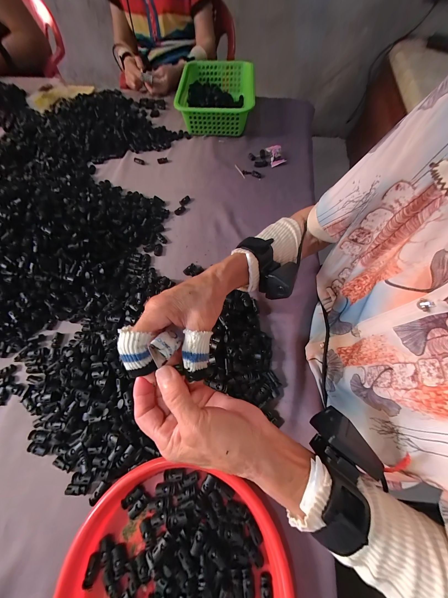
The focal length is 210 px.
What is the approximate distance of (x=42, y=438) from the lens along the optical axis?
30.3cm

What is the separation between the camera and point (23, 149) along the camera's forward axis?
1.849 ft

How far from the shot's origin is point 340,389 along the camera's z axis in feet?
0.987

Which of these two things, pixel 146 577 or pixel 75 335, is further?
pixel 75 335

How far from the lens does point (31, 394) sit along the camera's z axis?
320 millimetres

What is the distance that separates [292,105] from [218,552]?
1030 millimetres

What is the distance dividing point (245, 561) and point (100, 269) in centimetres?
48.1

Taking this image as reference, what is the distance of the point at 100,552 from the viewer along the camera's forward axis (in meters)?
0.254

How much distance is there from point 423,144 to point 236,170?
467mm

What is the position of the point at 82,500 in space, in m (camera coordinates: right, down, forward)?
(-0.190, 0.270, 0.276)

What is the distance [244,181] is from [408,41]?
126.6cm

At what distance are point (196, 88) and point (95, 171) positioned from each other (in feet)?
1.279

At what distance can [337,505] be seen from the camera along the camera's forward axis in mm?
160

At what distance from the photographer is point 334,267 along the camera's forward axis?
0.312 meters

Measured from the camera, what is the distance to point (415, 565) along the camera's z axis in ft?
0.517

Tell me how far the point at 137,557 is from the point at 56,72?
1.758 m

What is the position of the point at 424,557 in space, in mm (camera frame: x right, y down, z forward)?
(157, 201, 161)

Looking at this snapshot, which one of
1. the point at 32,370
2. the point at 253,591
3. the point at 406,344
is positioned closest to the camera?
the point at 406,344

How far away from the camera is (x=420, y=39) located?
952mm

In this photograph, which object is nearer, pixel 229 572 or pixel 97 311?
pixel 229 572

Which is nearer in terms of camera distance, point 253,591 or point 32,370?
point 253,591

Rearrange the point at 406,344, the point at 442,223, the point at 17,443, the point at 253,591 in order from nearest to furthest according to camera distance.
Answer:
the point at 442,223 → the point at 406,344 → the point at 253,591 → the point at 17,443

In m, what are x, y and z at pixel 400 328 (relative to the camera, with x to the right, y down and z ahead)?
(0.179, 0.030, 0.209)
